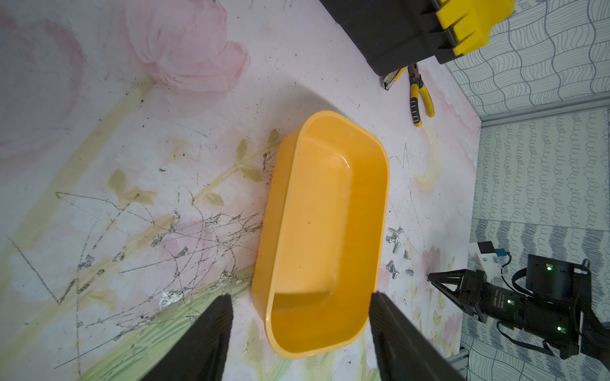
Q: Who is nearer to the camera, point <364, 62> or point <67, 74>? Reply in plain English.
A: Point <67, 74> is closer.
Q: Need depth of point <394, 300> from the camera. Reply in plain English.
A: 42.9 cm.
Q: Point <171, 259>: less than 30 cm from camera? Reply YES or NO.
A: YES.
